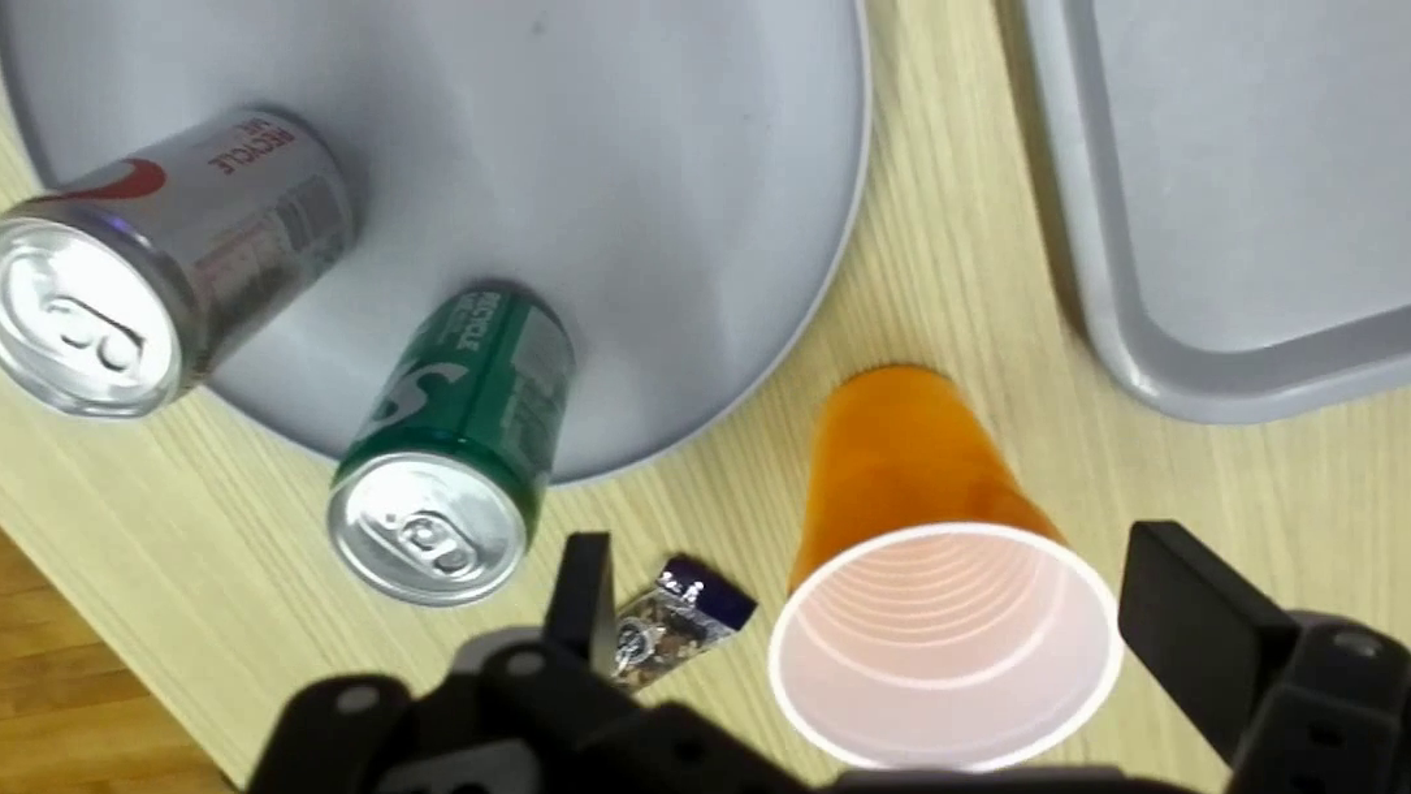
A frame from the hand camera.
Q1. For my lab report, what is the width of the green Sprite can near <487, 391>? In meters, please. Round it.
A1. 0.05

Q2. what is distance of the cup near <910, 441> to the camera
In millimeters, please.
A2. 289

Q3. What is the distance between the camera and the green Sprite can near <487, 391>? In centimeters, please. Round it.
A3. 27

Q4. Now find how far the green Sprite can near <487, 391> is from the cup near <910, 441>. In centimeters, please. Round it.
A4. 13

